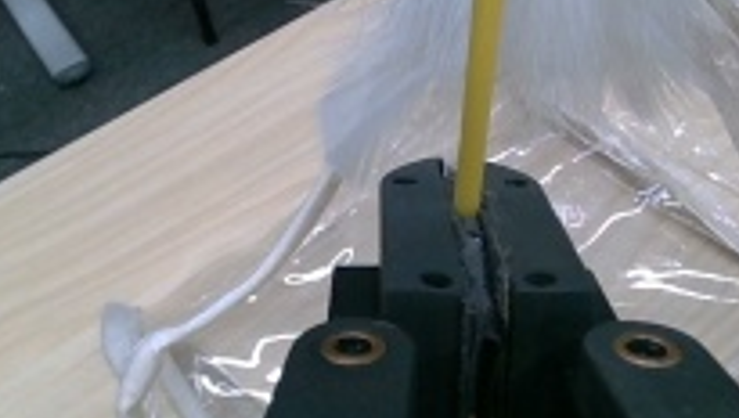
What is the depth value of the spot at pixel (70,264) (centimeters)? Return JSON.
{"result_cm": 40.3}

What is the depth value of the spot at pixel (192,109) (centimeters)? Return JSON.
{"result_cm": 46.1}

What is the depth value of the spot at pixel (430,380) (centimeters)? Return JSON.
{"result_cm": 8.4}

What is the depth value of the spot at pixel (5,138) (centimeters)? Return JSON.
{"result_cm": 137.8}

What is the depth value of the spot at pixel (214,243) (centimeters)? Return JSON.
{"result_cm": 40.1}

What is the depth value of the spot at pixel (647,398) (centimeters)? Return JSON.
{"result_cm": 6.6}

